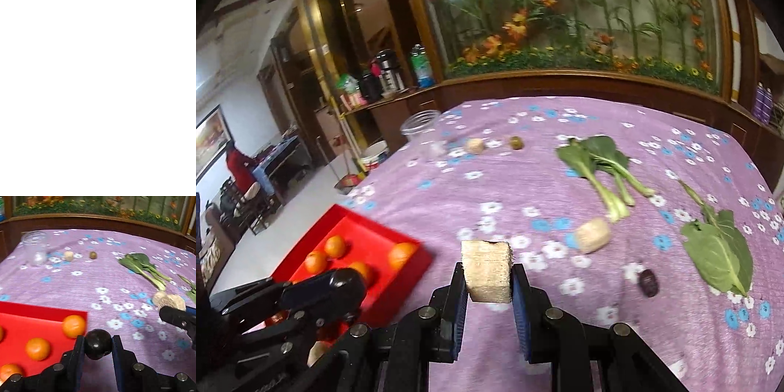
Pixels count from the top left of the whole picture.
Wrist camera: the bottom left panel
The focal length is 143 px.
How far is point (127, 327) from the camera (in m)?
0.249
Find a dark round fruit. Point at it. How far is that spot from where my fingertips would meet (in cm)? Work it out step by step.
Where the fingertips would meet: at (98, 339), depth ~ 13.1 cm
Dark round fruit: at (98, 344), depth ~ 11.2 cm
Forward = object depth - fingertip depth = 11.2 - 13.1 = -1.9 cm
Right of the fingertips ~ 0.0 cm
Down from the fingertips ~ 0.0 cm
Distance = sqrt(forward**2 + right**2 + down**2) = sqrt((-1.9)**2 + 0.0**2 + 0.0**2) = 1.9 cm
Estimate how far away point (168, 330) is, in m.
0.253
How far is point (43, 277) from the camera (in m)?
0.328
